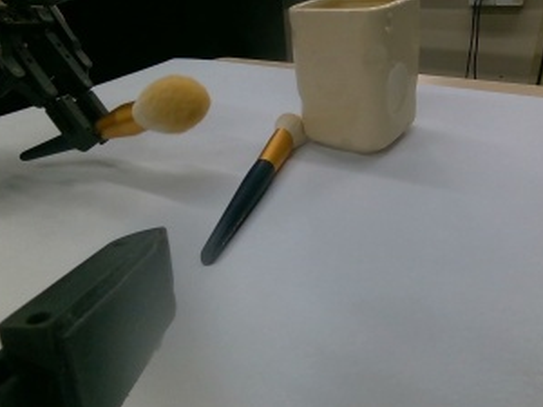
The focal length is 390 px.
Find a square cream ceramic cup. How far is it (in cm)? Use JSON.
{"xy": [355, 35], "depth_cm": 26.4}
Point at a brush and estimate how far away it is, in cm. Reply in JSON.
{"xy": [288, 138], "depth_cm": 32.5}
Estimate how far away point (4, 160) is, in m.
0.383
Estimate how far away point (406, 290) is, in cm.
19.9
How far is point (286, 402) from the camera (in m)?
0.157
